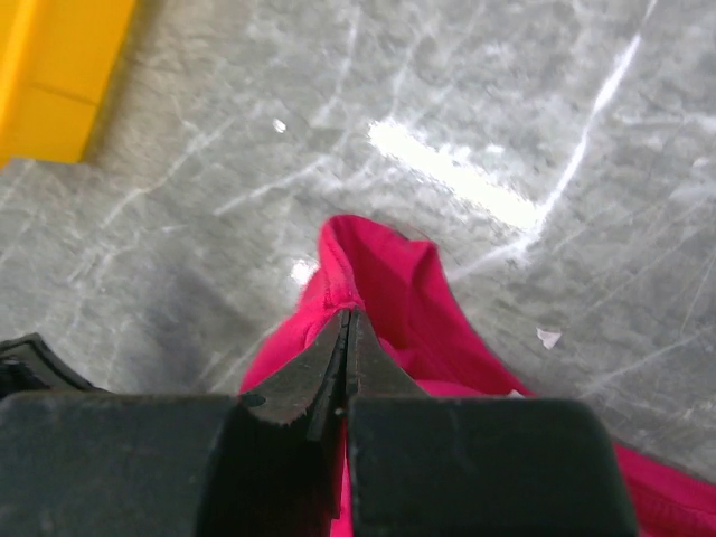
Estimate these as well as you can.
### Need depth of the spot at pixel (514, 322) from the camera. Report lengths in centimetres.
19.7cm.

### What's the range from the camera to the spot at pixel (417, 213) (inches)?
8.4in.

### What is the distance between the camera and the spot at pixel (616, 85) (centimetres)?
17.8cm.

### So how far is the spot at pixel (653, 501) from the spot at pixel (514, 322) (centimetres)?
8.7cm.

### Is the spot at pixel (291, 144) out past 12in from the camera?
Nope.

